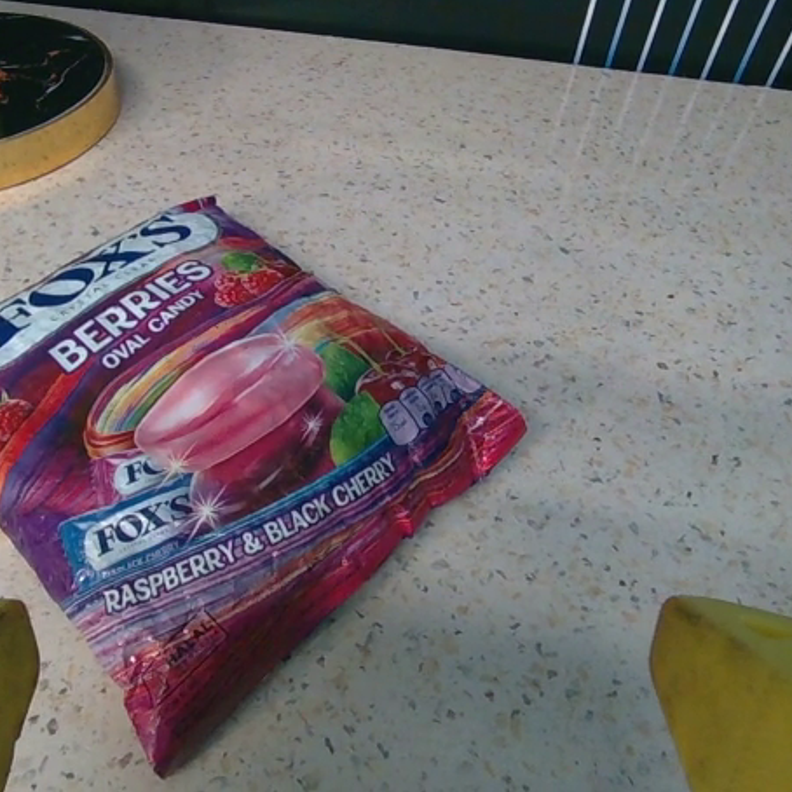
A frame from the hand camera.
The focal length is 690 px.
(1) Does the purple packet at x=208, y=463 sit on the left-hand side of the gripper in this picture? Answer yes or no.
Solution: yes
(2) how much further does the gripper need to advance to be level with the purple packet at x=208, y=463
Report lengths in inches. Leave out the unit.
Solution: 2.8
